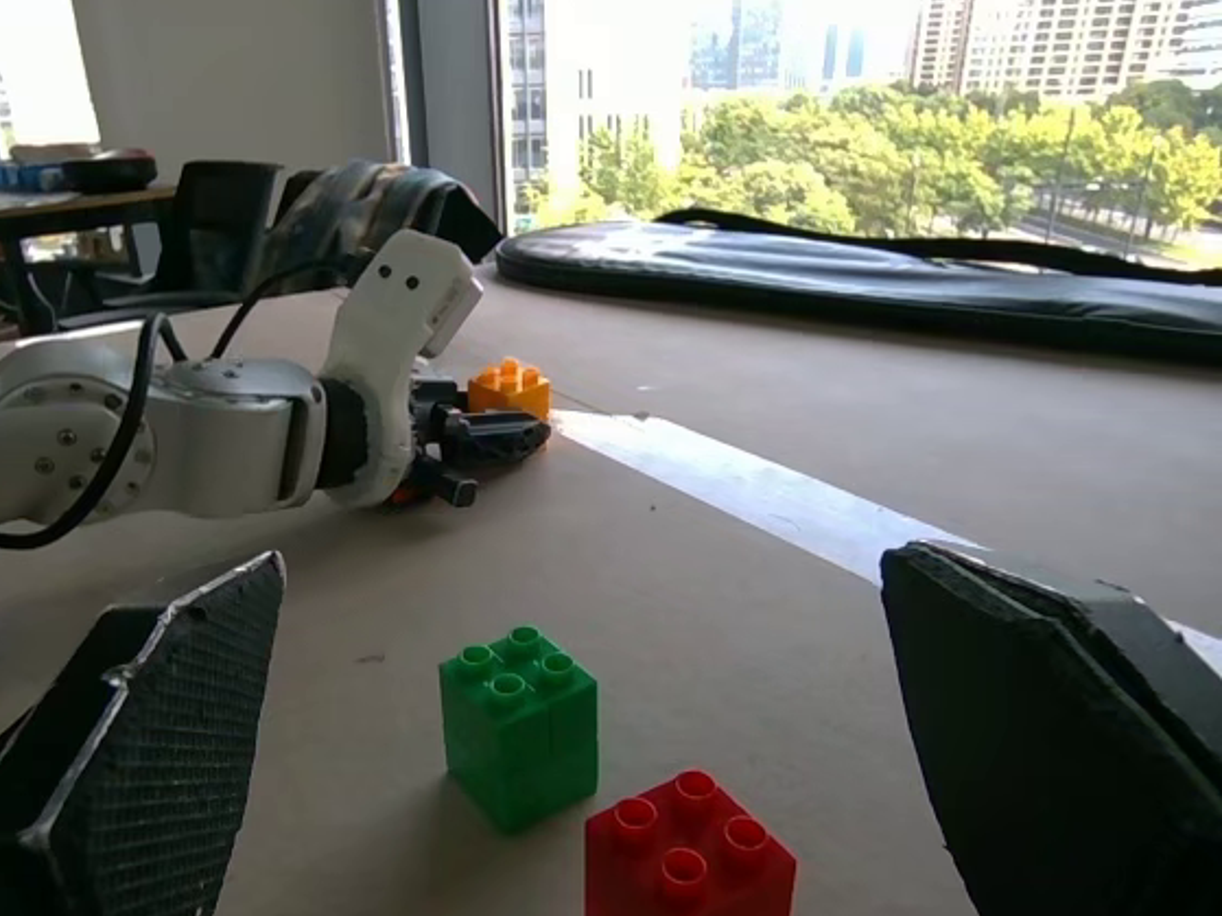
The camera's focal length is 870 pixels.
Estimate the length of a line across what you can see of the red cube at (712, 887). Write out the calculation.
True span ~ 4.1 cm
Edges: (586, 887), (792, 887)
Apparent span = 792 - 586 = 206 px
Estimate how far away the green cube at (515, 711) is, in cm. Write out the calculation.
True span ~ 4.6 cm
Edges: (483, 645), (561, 806)
Apparent span = sqrt((561 - 483)**2 + (806 - 645)**2) = 179 px
Distance = focal length * true span / apparent span = 870 * 4.6 / 179 = 22.4 cm
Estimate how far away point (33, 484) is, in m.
0.28
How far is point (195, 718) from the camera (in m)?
0.08
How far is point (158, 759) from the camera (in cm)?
7.0
